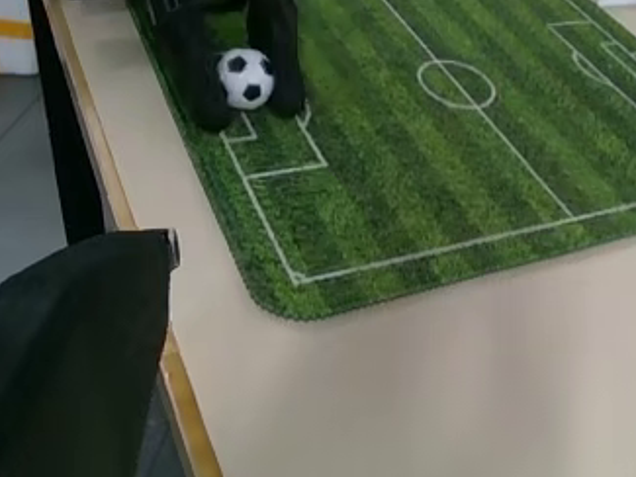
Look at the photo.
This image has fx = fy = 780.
- How far does the spot at pixel (x=359, y=296) lie from the point of view of this shot? In inches, please.
- 8.6 inches
- How far does the spot at pixel (x=439, y=71) lie from the point of view of this shot? In inches, please.
- 12.3 inches
- How far does the spot at pixel (x=361, y=131) lie from the point of view of this shot? In inches, please.
- 10.9 inches
- How far does the spot at pixel (x=271, y=321) lie from the point of view of this shot? In inches, please.
- 8.3 inches
- How far does the spot at pixel (x=169, y=128) lie from the point of view of this shot? In inches, please.
- 10.5 inches
- How far does the spot at pixel (x=498, y=354) lie from the point of view of this shot? In inches, please.
- 8.2 inches
- Any idea how far the spot at pixel (x=359, y=296) is from the spot at pixel (x=439, y=71)? In inches, please.
- 5.2 inches
- Checking: how far is the spot at pixel (x=323, y=106) from my camera right now? In inches, please.
- 11.2 inches
